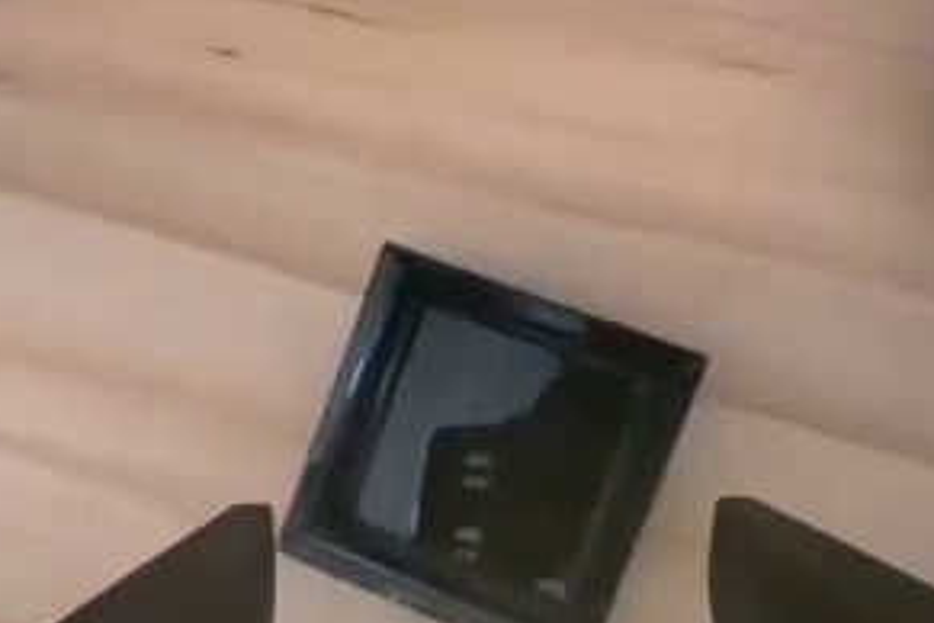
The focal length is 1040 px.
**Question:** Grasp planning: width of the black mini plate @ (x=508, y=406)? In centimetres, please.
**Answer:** 6.3 centimetres.

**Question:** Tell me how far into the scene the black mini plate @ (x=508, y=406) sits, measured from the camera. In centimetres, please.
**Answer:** 20.0 centimetres.

